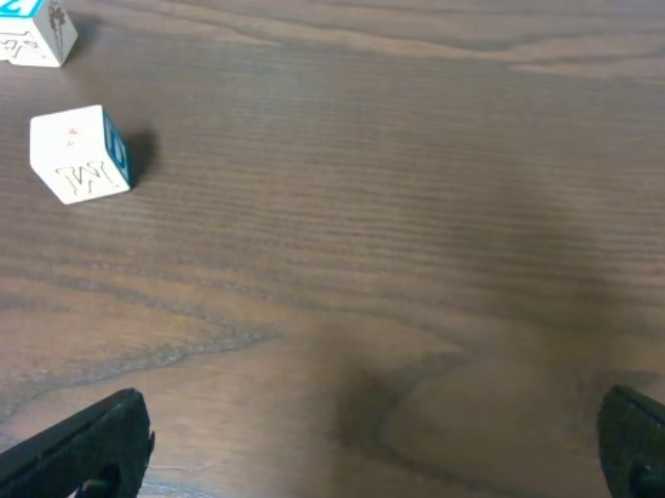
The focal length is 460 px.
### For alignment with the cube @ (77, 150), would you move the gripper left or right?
left

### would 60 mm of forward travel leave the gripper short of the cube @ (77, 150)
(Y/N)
Y

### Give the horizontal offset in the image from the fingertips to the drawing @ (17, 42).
Maybe 189 mm to the left.

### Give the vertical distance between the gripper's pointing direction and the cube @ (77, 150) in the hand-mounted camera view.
Shift 30 mm up to line up.

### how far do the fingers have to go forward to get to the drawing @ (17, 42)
Still 198 mm.

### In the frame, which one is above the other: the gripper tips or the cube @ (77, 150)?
In the frame, the cube @ (77, 150) is above the gripper tips.

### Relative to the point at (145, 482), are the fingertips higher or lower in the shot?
The fingertips are higher in the shot.

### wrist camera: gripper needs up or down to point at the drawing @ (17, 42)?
Shift up, then it points at the drawing @ (17, 42).

